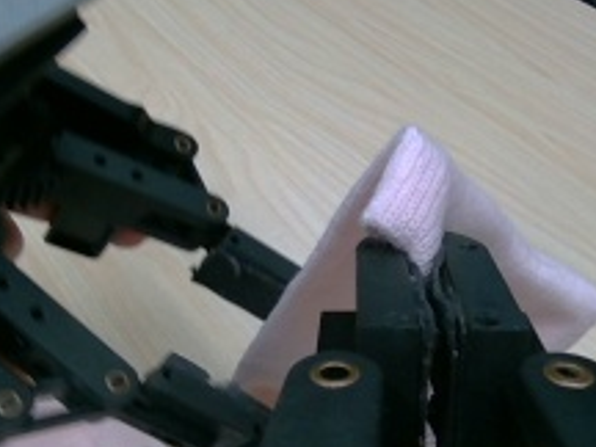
[request] How far is the point at (100,194) from where the picture was taken?
[reply] 0.179m
[request] How far is the point at (550,40) from where the picture was taken?
[reply] 0.461m
[request] How far is the point at (373,395) from where the picture was taken?
[reply] 0.065m
[request] How far is the point at (390,189) from where the picture was taken?
[reply] 0.104m
[request] How far is the point at (183,420) from where the picture was taken?
[reply] 0.160m
[request] How far is the point at (567,161) from where the picture was taken?
[reply] 0.371m
